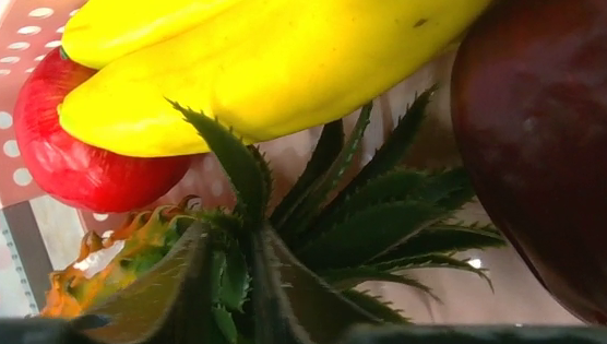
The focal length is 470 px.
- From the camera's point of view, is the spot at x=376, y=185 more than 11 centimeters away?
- yes
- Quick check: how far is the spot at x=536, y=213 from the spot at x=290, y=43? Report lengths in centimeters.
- Roughly 6.0 centimeters in a straight line.
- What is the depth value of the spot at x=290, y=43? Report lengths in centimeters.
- Around 10.7 centimeters.
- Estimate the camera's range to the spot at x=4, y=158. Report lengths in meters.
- It's about 0.207 meters away.
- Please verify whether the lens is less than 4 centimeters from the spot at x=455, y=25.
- no
